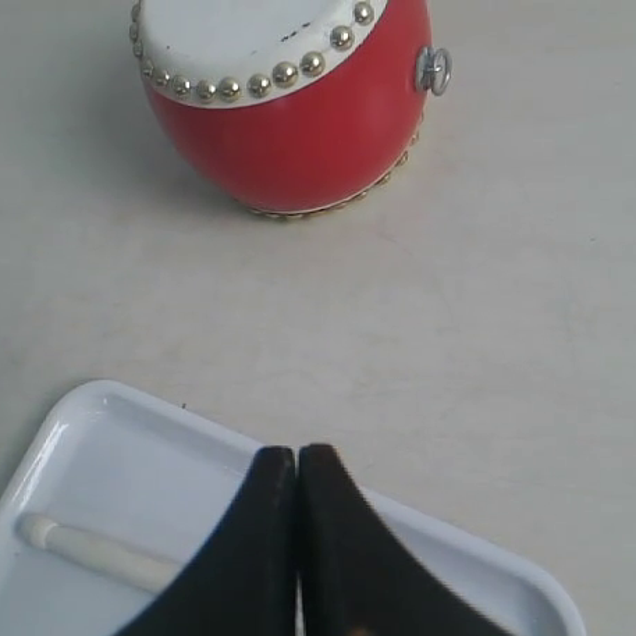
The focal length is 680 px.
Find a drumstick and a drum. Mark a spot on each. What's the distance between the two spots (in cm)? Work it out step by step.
Drumstick: at (85, 549), depth ≈ 32.0 cm
Drum: at (290, 100), depth ≈ 29.3 cm
Offset across the image ≈ 22.1 cm
Depth offset = 32.0 - 29.3 = 2.7 cm
Total distance = sqrt(offset across the image^2 + depth offset^2) = sqrt(22.1^2 + 2.7^2) = 22.3 cm
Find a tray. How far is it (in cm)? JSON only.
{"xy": [118, 462], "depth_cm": 33.5}
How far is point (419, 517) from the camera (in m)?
0.28
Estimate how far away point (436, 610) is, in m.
0.07
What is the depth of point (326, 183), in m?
0.33
